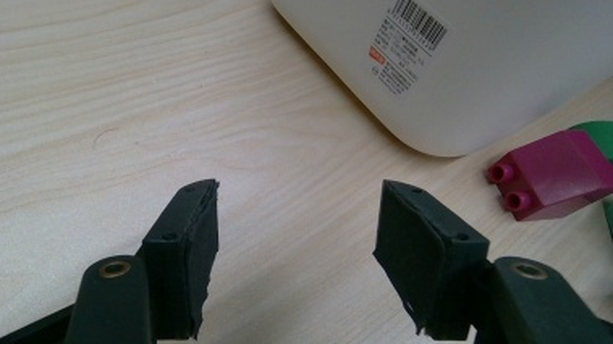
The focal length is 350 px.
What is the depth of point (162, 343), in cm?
11.4
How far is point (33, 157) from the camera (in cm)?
14.2
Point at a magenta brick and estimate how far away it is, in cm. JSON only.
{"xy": [552, 176], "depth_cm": 15.6}
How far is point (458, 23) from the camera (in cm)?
12.1
